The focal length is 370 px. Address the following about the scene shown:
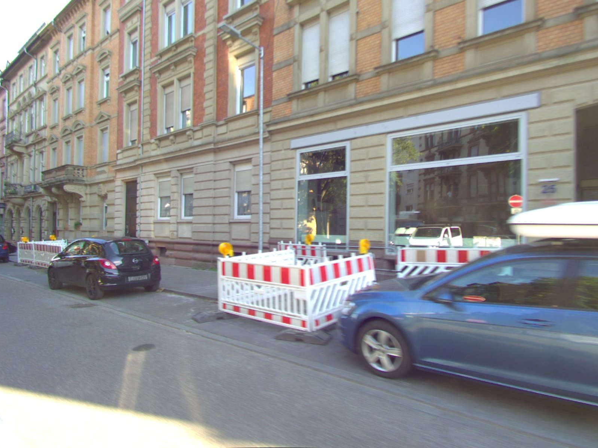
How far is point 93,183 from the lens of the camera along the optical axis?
20.2 m

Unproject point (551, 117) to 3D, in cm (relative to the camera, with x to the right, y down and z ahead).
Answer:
(484, -200, 748)

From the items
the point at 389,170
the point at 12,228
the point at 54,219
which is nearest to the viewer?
the point at 389,170

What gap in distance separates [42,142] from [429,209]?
1070 inches

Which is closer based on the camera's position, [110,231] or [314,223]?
[314,223]

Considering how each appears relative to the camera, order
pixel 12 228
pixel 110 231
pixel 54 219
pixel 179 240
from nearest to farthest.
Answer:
pixel 179 240 < pixel 110 231 < pixel 54 219 < pixel 12 228

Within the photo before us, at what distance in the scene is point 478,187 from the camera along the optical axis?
13.1 metres

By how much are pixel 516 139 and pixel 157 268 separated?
9.14 metres

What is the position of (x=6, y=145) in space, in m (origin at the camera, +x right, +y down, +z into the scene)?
(-27.06, -7.06, 32.84)

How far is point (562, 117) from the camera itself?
7.37 metres

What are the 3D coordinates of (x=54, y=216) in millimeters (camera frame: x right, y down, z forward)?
(-17571, -506, 25720)

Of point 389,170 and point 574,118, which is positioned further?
point 389,170

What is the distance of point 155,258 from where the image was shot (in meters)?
9.28

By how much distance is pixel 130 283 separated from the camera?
28.7 feet

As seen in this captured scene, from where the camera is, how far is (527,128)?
25.4 feet

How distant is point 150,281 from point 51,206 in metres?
21.8

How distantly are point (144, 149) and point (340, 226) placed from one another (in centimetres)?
977

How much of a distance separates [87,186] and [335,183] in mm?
14837

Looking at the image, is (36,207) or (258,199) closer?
(258,199)

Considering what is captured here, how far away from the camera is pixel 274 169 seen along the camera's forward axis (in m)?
11.9

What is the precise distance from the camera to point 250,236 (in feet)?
41.4

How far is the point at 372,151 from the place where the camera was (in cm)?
976

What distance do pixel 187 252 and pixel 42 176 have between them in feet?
63.6
